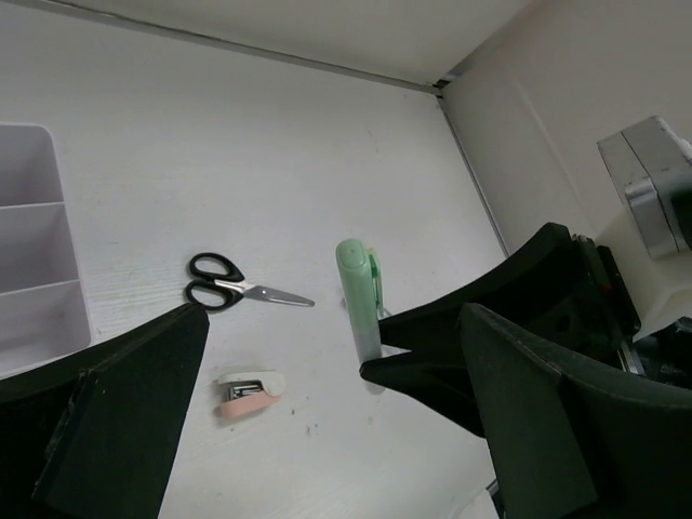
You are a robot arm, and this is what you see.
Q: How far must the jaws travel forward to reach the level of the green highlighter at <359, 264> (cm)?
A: 3.6 centimeters or so.
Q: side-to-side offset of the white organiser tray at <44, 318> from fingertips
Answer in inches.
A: 9.5 inches to the left, more or less.
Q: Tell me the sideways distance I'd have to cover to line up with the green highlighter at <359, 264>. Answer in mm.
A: 10 millimeters to the right, approximately.
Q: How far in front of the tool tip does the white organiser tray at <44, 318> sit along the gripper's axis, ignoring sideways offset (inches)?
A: Close to 3.9 inches.
